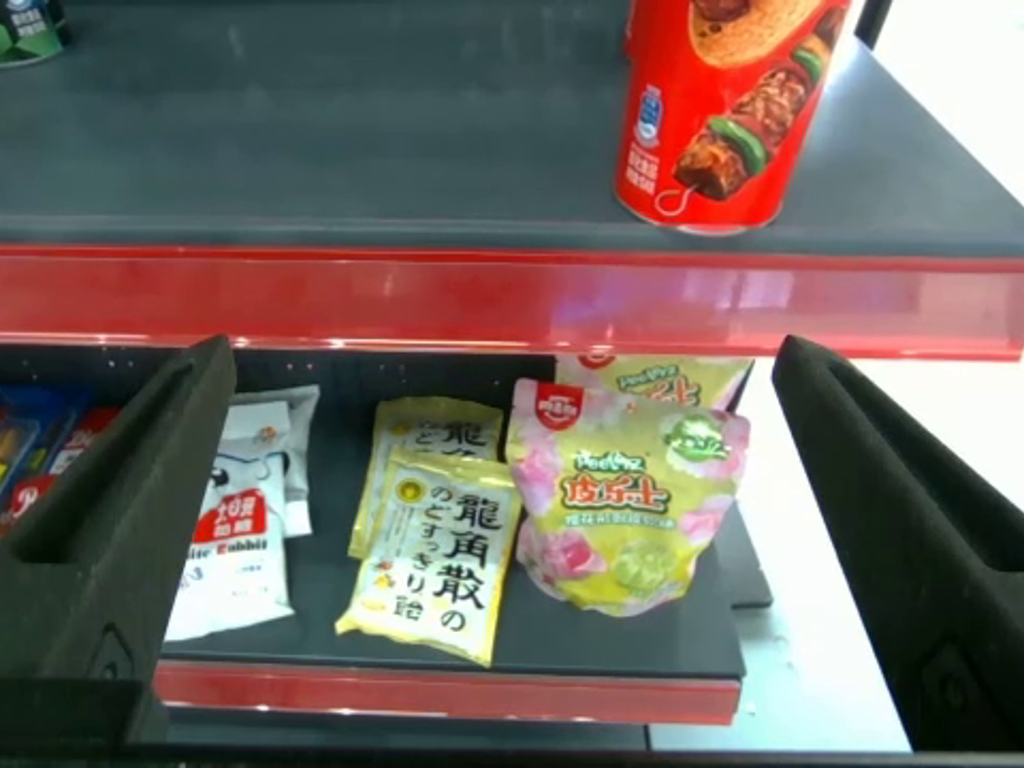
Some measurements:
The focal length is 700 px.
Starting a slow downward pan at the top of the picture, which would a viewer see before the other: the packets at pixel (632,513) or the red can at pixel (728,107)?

the red can

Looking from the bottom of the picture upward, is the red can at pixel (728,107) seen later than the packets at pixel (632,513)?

yes

